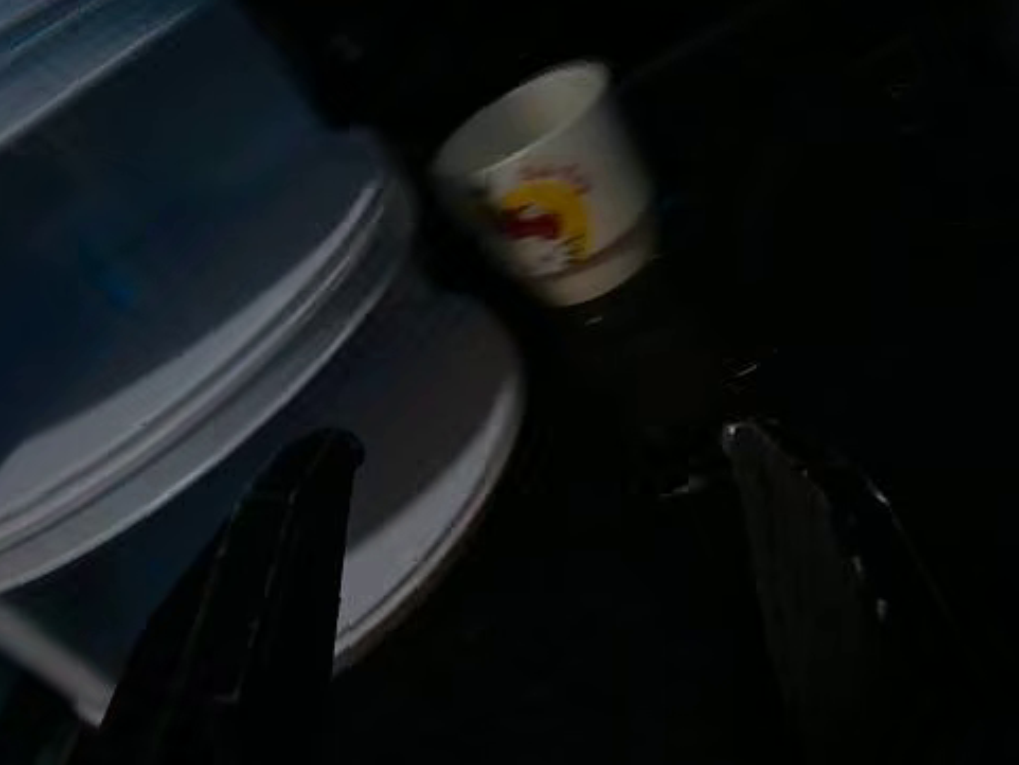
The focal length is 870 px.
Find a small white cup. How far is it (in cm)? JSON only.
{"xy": [543, 176], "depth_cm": 36.7}
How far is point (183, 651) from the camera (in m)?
0.069
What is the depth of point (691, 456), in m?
0.306
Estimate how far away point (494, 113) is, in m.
0.425
